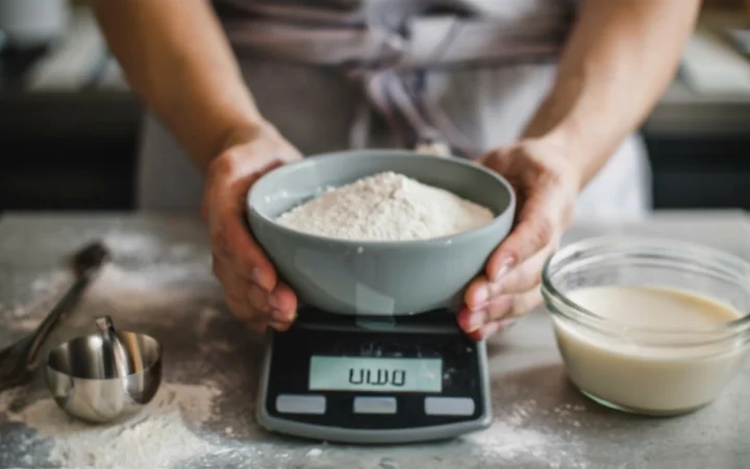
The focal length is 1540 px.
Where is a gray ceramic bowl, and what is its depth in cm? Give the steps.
Location: (378, 261)
Edge pixels: (253, 233), (505, 236)
Size in pixels = sqrt((505 - 253)^2 + (236 - 233)^2) = 252 px
Actual size: about 15.3 cm
Distance = focal length * actual size / size in pixels = 1540 * 15.3 / 252 = 93.5 cm
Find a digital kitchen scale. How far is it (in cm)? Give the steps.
Location: (373, 379)
Edge pixels: (260, 379), (488, 379)
Size in pixels = 488 - 260 = 228 px
Actual size: about 14.1 cm
Distance = focal length * actual size / size in pixels = 1540 * 14.1 / 228 = 95.2 cm
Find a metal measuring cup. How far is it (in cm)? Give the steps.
Location: (104, 373)
Edge pixels: (49, 386), (160, 361)
Size in pixels = sqrt((160 - 49)^2 + (386 - 361)^2) = 114 px
Actual size: about 7.2 cm
Distance = focal length * actual size / size in pixels = 1540 * 7.2 / 114 = 97.3 cm
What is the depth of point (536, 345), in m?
1.04
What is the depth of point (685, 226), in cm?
124.9
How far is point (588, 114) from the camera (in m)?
1.15
